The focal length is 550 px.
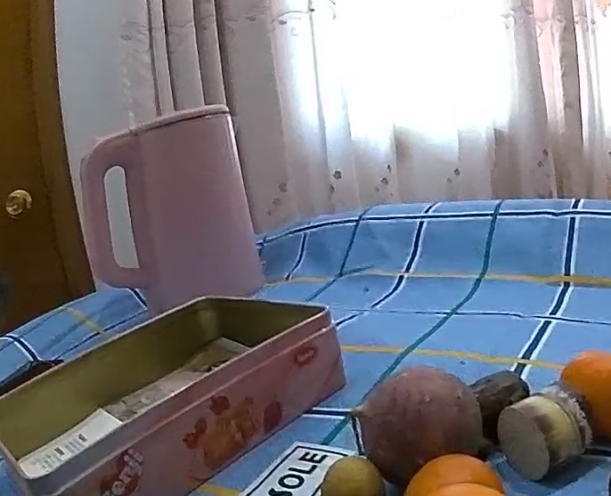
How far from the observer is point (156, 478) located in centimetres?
23.5

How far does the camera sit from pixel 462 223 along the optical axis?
52.4cm

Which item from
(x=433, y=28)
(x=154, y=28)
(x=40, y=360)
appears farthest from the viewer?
(x=433, y=28)

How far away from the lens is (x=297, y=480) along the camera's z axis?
9.17 inches

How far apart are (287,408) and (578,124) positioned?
1.541 m

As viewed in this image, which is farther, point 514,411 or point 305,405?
point 305,405

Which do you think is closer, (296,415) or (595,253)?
(296,415)

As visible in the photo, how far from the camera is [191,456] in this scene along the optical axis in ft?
0.818

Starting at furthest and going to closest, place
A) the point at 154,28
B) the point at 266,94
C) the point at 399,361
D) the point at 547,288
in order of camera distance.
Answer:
1. the point at 266,94
2. the point at 154,28
3. the point at 547,288
4. the point at 399,361

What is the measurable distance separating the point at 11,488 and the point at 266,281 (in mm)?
395

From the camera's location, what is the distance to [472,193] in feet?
4.699

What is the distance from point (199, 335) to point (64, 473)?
223mm

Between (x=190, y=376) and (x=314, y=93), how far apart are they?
0.980 meters

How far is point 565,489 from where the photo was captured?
7.14 inches

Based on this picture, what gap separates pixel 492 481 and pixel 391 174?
124.1 centimetres

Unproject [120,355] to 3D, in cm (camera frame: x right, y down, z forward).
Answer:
(-13.6, 6.8, 37.9)

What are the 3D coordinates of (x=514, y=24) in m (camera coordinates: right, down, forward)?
(0.523, -0.666, 1.390)

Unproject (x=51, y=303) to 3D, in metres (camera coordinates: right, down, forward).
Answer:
(-0.597, 0.083, 1.179)

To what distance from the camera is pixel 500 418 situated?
209 mm

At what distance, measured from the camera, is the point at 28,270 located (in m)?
1.147

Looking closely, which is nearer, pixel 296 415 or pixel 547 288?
pixel 296 415

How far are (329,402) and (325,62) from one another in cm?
107.7

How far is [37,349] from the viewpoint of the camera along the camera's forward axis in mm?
552
